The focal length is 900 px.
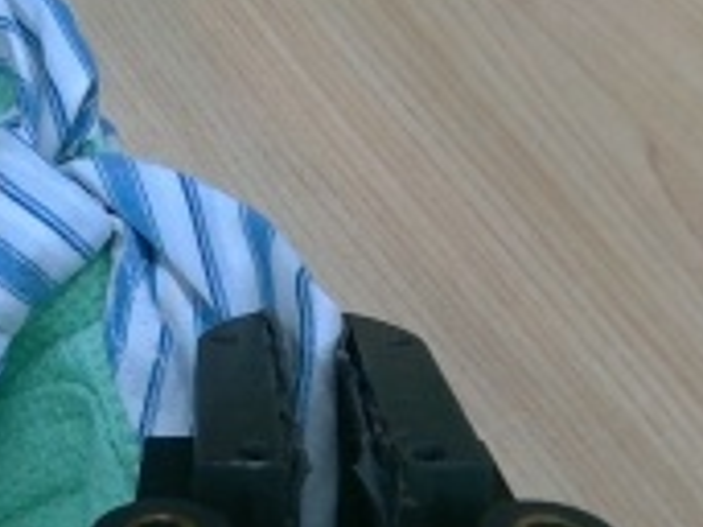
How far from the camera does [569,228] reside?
18.8 centimetres

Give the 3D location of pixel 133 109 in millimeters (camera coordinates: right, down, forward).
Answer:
(-44, -31, 180)

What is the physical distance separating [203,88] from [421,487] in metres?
0.130

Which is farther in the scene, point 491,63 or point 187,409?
point 491,63

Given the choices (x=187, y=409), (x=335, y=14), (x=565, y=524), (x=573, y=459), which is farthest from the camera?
(x=335, y=14)

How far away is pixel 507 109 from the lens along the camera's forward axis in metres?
0.196

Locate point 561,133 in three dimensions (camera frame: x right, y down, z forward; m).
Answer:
(0.043, -0.027, 0.196)

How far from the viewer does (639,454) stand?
17.3 cm

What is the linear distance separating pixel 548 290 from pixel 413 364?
0.099 m

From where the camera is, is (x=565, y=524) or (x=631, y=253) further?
(x=631, y=253)

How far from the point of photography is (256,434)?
2.95 inches

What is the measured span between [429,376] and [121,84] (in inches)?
4.70

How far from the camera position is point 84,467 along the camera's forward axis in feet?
0.325

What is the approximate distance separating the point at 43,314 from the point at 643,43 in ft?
0.518

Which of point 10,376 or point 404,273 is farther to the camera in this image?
point 404,273

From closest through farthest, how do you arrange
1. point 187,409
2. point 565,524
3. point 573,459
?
point 565,524 → point 187,409 → point 573,459

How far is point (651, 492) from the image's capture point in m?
0.171

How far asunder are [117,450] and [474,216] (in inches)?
4.16

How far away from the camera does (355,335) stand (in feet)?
0.305

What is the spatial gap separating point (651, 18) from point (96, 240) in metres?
0.158

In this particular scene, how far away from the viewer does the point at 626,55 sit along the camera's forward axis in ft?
0.678

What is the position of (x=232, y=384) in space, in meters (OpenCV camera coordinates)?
(-0.011, 0.011, 0.082)

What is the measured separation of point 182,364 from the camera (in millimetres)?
93
